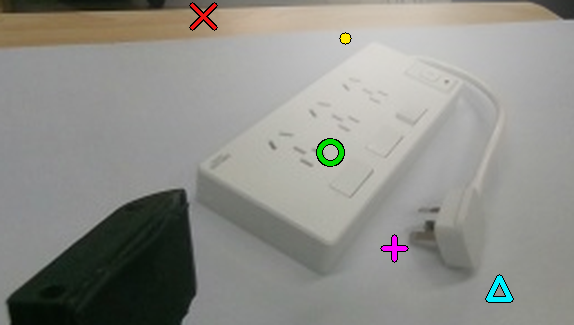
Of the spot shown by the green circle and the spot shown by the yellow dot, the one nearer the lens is the spot shown by the green circle.
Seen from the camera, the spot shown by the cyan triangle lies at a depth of 25.2 cm.
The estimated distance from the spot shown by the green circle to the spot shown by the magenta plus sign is 6.7 cm.
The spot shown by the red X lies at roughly 49.6 cm from the camera.
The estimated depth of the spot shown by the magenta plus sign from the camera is 26.7 cm.
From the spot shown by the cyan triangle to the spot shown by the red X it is 37.9 cm.
